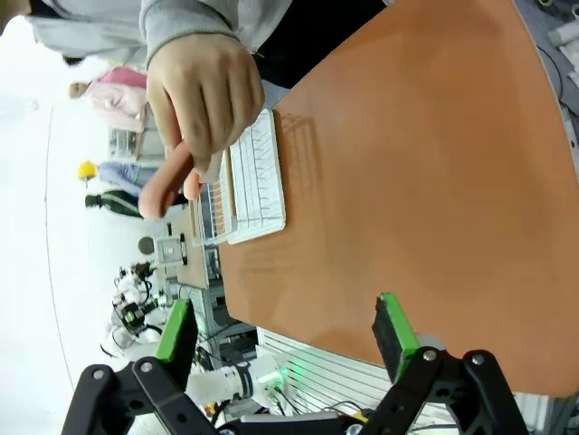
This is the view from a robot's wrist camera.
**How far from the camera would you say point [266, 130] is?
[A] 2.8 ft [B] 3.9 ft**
A

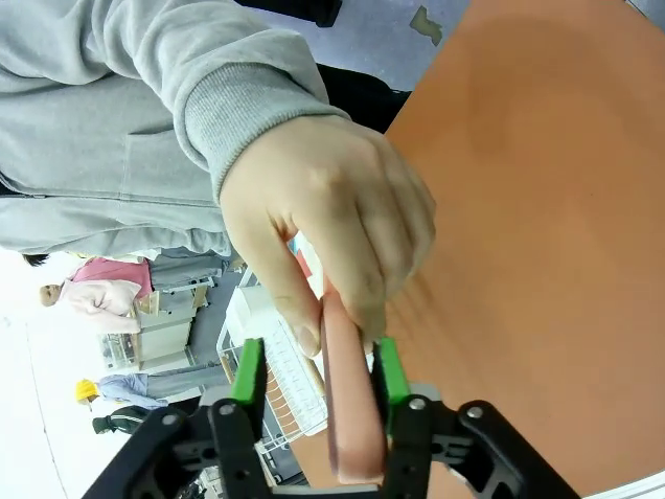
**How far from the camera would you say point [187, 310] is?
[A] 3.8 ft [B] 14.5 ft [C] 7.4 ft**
B

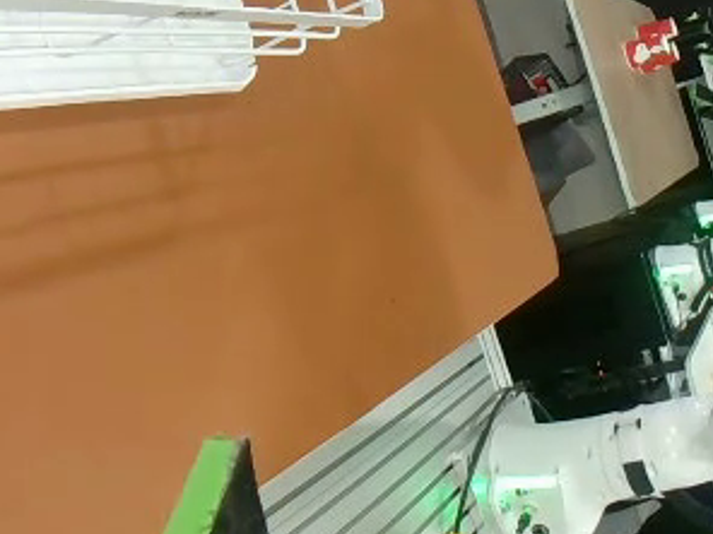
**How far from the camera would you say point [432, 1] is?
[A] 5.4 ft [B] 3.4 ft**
B

